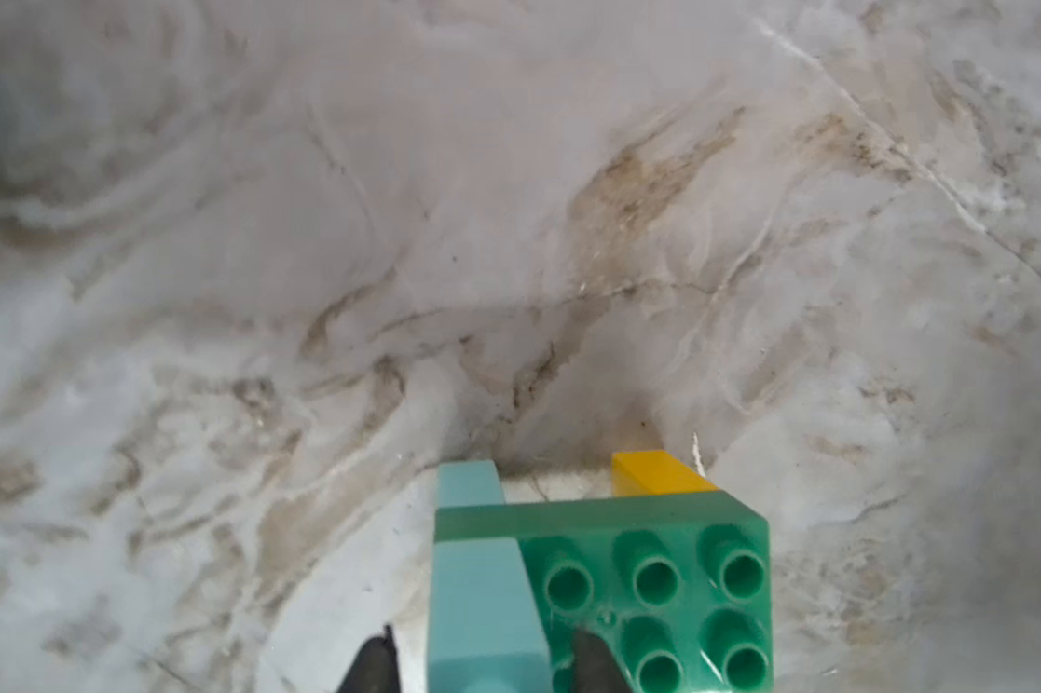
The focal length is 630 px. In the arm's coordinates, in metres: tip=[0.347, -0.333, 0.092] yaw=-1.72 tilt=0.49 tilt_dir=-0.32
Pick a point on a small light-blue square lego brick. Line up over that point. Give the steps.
Small light-blue square lego brick: pixel (489, 645)
Where the gripper would land: (488, 668)
Offset right in the picture: about -0.002 m
Offset up in the picture: about 0.012 m
Picture right, in the arm's axes = (cos(yaw), sin(yaw)) = (cos(-1.72), sin(-1.72)) = (-0.149, -0.989)
Picture up, in the arm's axes = (-sin(yaw), cos(yaw)) = (0.989, -0.149)
Move = offset right * picture right + offset up * picture up = -0.002 * (-0.149, -0.989) + 0.012 * (0.989, -0.149) = (0.012, 0.000) m
New position = tip + move = (0.347, -0.333) + (0.012, 0.000) = (0.359, -0.333) m
Distance to move = sqrt(0.012^2 + 0.000^2) = 0.012 m
Already lined up (within 0.02 m)? 0.012 < 0.02, so yes
